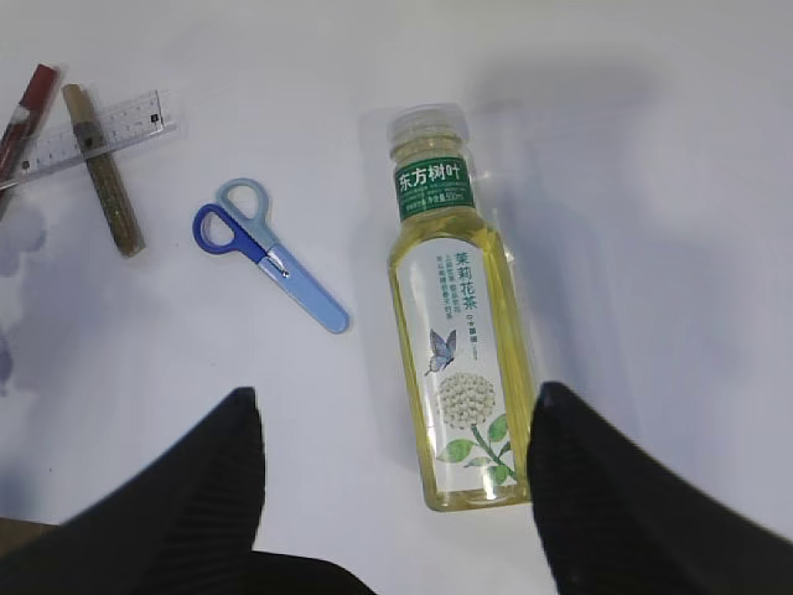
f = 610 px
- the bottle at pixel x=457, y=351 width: 6.0 centimeters
